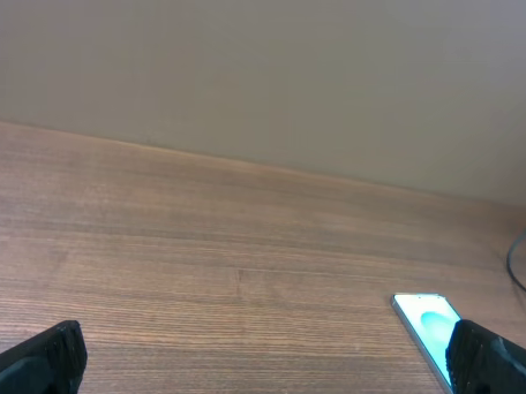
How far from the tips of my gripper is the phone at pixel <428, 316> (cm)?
34.4 cm
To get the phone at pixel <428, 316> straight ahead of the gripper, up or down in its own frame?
down
